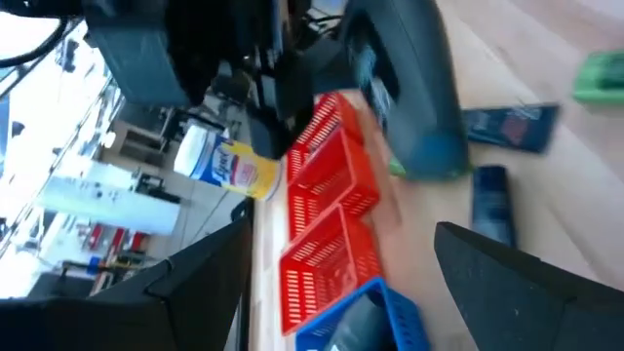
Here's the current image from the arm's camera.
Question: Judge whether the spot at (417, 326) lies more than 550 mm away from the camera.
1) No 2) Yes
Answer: 1

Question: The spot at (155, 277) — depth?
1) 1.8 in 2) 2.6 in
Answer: 2

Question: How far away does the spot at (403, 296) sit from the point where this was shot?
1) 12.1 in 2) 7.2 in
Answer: 1

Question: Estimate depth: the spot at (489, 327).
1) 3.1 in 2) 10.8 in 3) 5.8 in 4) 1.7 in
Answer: 1

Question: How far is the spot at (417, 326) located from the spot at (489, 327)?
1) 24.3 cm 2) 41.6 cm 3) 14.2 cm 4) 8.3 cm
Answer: 1

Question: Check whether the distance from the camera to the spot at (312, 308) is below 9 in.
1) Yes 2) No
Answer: 2

